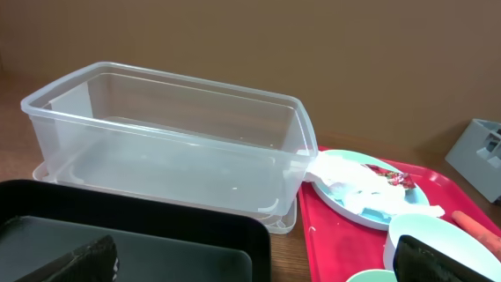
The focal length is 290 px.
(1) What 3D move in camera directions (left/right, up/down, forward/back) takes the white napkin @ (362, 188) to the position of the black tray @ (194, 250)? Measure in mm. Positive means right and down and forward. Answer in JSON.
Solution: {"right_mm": -207, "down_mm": 52, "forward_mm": -92}
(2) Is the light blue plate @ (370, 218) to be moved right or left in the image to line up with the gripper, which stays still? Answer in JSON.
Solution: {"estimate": "left"}
